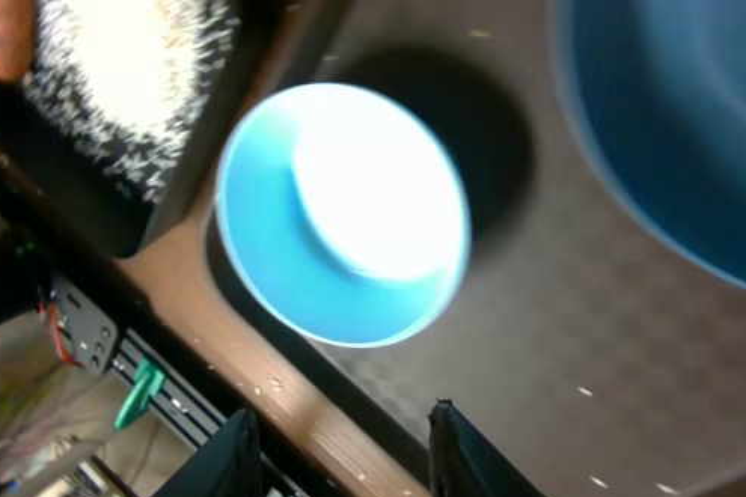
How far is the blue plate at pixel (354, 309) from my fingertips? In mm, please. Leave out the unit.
161

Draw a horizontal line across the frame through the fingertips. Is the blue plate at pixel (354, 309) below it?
no

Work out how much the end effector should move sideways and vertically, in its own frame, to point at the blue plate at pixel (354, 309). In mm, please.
right by 10, then down by 54

